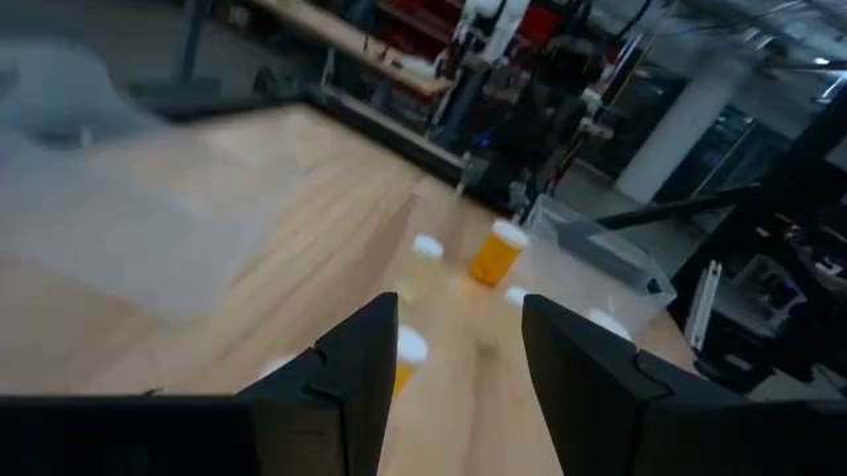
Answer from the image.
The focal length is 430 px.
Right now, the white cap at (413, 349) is 14.6 centimeters from the gripper tips.
